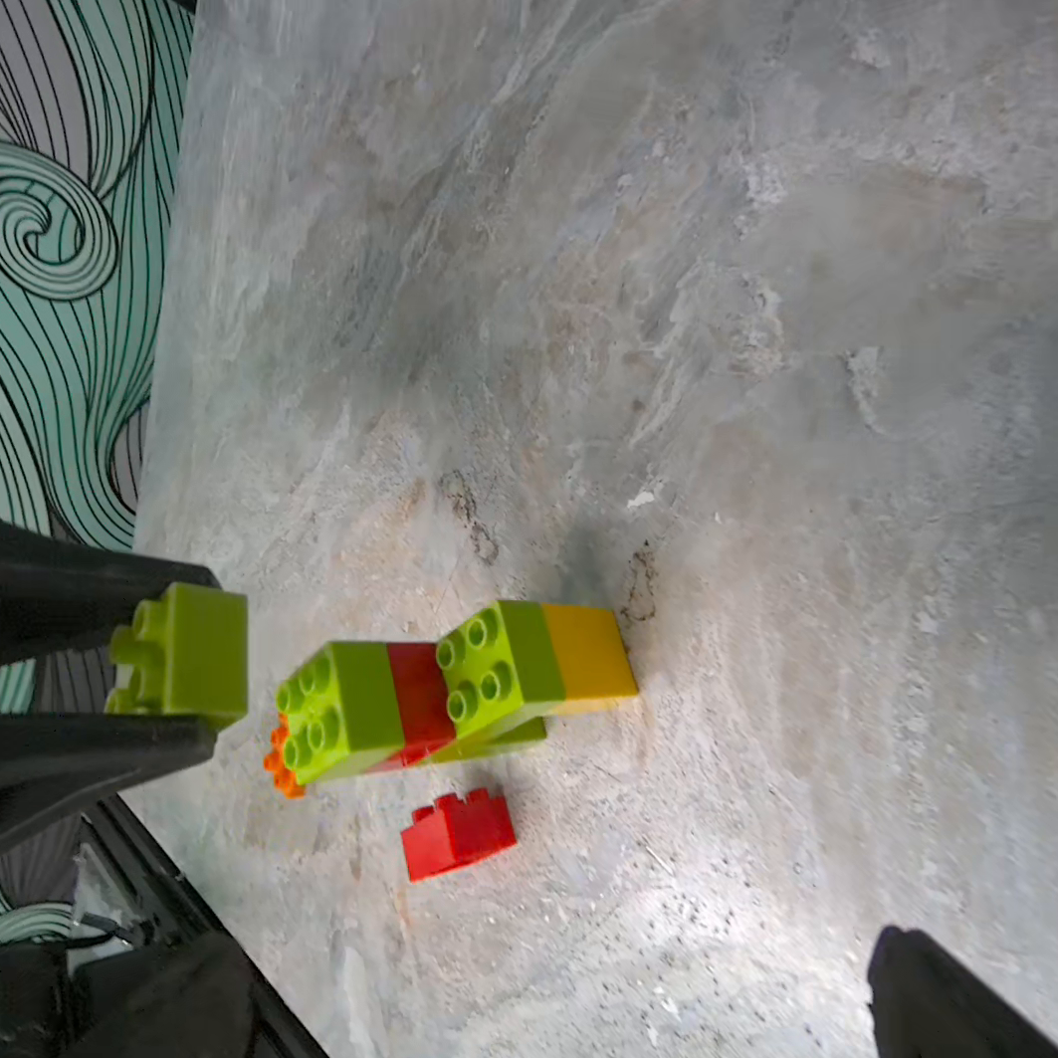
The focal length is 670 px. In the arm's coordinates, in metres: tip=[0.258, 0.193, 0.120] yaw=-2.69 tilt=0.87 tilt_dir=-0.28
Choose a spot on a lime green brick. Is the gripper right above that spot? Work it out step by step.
Lime green brick: pixel (184, 644)
Going straight down, the gripper lands at: (843, 809)
Offset right in the image ≈ -0.123 m
Offset up in the image ≈ 0.041 m
Image right, in the arm's axes = (cos(yaw), sin(yaw)) = (cos(-2.69), sin(-2.69)) = (-0.900, -0.436)
Image up, in the arm's axes = (-sin(yaw), cos(yaw)) = (0.436, -0.900)
Move = offset right · image right + offset up · image up = -0.123 · (-0.900, -0.436) + 0.041 · (0.436, -0.900) = (0.129, 0.017) m
Target = tip + move = (0.258, 0.193) + (0.129, 0.017) = (0.387, 0.210) m
Length of the move = √(0.129² + 0.017²) = 0.130 m
Lined up (within 0.02 m)? 0.130 ≥ 0.02, so no
